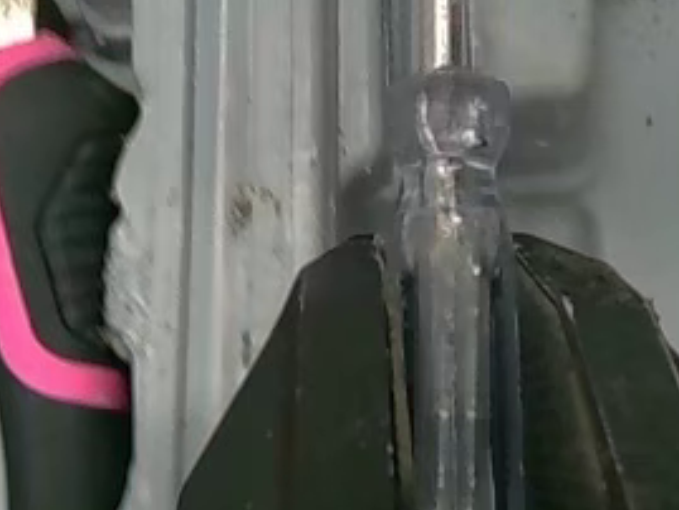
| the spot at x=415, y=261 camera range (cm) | 9 |
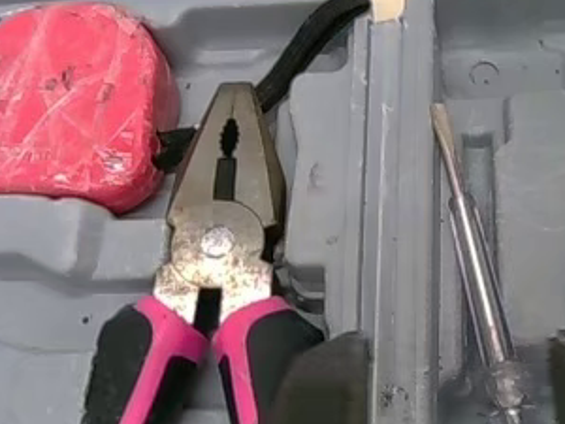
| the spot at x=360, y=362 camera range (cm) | 9 |
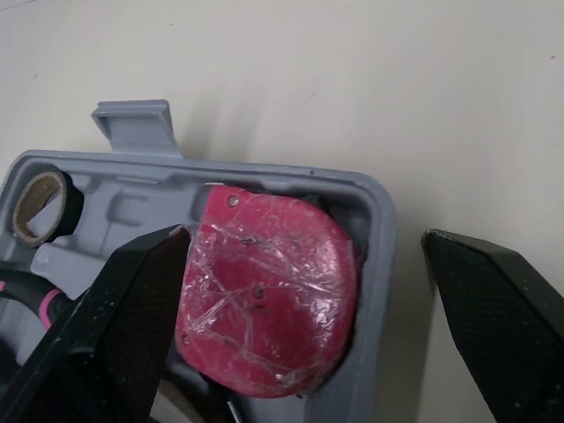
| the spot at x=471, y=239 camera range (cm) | 8 |
